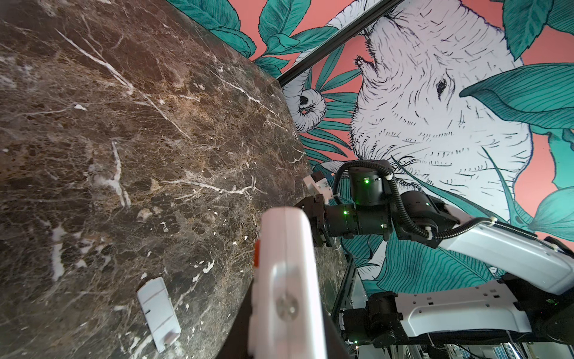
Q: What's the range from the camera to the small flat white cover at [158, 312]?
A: Somewhere near 20.3 cm.
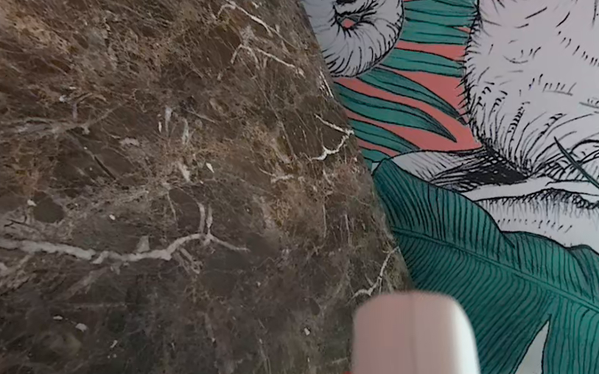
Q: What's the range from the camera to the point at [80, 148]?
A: Somewhere near 33.0 cm.
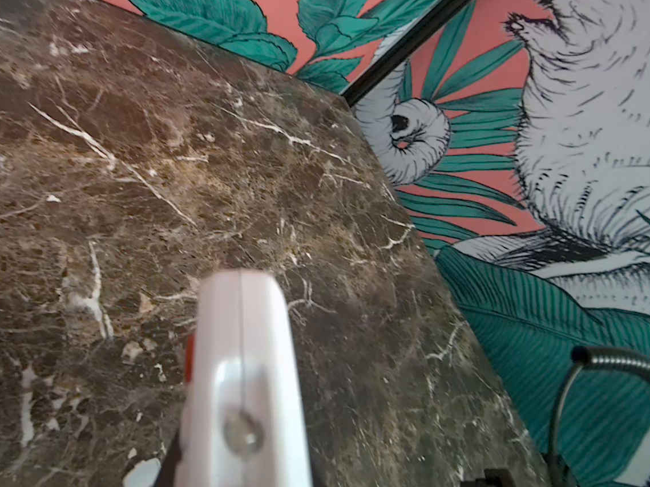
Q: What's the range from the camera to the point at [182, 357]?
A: Somewhere near 28.3 cm.
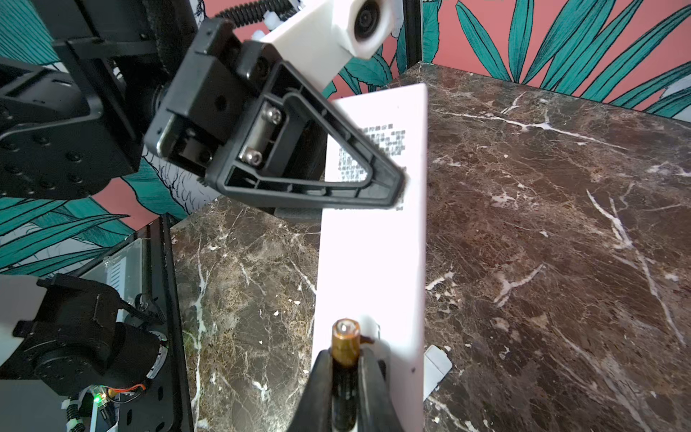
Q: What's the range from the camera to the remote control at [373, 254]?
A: Somewhere near 10.4 cm.
